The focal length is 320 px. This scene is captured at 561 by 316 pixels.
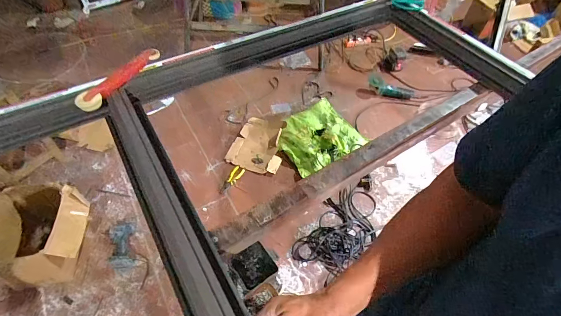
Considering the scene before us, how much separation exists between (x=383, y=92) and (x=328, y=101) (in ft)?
1.194

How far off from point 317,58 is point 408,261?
2.045 m

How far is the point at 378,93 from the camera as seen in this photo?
1990 millimetres

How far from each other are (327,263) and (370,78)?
49.66 inches

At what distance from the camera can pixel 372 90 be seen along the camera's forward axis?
199.0cm

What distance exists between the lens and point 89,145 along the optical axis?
64.04 inches

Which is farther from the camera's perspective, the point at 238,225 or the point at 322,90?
the point at 322,90

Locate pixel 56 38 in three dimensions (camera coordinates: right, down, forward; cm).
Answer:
(-139.3, -74.4, 199.7)

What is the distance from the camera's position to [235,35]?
2.166m

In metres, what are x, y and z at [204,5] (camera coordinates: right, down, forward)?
(-0.538, -1.075, 2.264)

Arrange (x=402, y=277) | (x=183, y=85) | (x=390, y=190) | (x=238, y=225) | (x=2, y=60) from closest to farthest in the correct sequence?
(x=402, y=277) → (x=238, y=225) → (x=183, y=85) → (x=390, y=190) → (x=2, y=60)

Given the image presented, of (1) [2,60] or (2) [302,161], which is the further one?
(1) [2,60]

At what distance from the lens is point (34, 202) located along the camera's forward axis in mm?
1284

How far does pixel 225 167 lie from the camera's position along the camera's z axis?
159.3 cm

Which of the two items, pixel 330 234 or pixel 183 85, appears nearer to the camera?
pixel 183 85

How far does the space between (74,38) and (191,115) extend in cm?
94.1

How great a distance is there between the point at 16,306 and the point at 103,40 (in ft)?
4.983

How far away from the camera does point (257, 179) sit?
1.585 m

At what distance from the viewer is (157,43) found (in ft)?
7.717

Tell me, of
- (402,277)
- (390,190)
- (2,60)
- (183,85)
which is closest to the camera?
(402,277)

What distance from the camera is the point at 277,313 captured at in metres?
0.412

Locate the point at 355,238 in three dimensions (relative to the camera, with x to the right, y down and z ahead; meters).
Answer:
(0.331, 0.354, 1.409)

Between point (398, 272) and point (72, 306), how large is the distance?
4.244 feet
